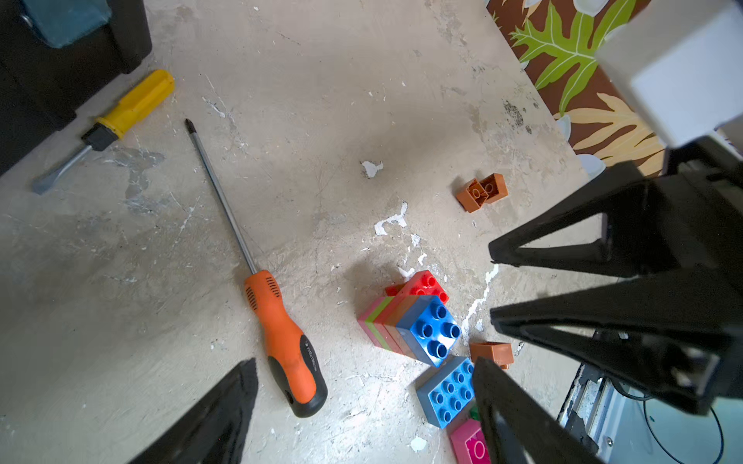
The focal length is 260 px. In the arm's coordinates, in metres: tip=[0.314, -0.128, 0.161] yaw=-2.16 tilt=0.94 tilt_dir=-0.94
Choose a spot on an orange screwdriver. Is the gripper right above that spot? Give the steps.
Orange screwdriver: at (292, 360)
Spot straight below the gripper: (302, 358)
Offset right in the image ≈ -0.007 m
Offset up in the image ≈ 0.000 m
Image right, in the arm's axes = (cos(yaw), sin(yaw)) = (cos(-2.16), sin(-2.16)) = (-0.556, -0.831)
Image up, in the arm's axes = (-sin(yaw), cos(yaw)) = (0.831, -0.556)
Move = offset right * image right + offset up * image up = -0.007 * (-0.556, -0.831) + 0.000 * (0.831, -0.556) = (0.004, 0.006) m
New position = tip + move = (0.314, -0.128) + (0.004, 0.006) = (0.318, -0.122) m
Length of the move = sqrt(0.004^2 + 0.006^2) = 0.007 m
Lined up (within 0.02 m)? 0.007 < 0.02, so yes
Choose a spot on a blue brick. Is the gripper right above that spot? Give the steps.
Blue brick: at (429, 329)
Spot straight below the gripper: (302, 358)
Offset right in the image ≈ 0.068 m
Offset up in the image ≈ 0.018 m
Image right, in the arm's axes = (cos(yaw), sin(yaw)) = (cos(-2.16), sin(-2.16)) = (-0.556, -0.831)
Image up, in the arm's axes = (-sin(yaw), cos(yaw)) = (0.831, -0.556)
Move = offset right * image right + offset up * image up = 0.068 * (-0.556, -0.831) + 0.018 * (0.831, -0.556) = (-0.023, -0.067) m
New position = tip + move = (0.314, -0.128) + (-0.023, -0.067) = (0.291, -0.195) m
Length of the move = sqrt((-0.023)^2 + (-0.067)^2) = 0.071 m
Lined up (within 0.02 m)? 0.071 >= 0.02, so no
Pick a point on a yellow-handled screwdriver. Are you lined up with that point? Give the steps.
Yellow-handled screwdriver: at (137, 103)
Spot straight below the gripper: (302, 358)
Offset right in the image ≈ -0.149 m
Offset up in the image ≈ 0.180 m
Image right, in the arm's axes = (cos(yaw), sin(yaw)) = (cos(-2.16), sin(-2.16)) = (-0.556, -0.831)
Image up, in the arm's axes = (-sin(yaw), cos(yaw)) = (0.831, -0.556)
Move = offset right * image right + offset up * image up = -0.149 * (-0.556, -0.831) + 0.180 * (0.831, -0.556) = (0.232, 0.024) m
New position = tip + move = (0.314, -0.128) + (0.232, 0.024) = (0.546, -0.104) m
Length of the move = sqrt(0.232^2 + 0.024^2) = 0.233 m
Lined up (within 0.02 m)? 0.233 >= 0.02, so no
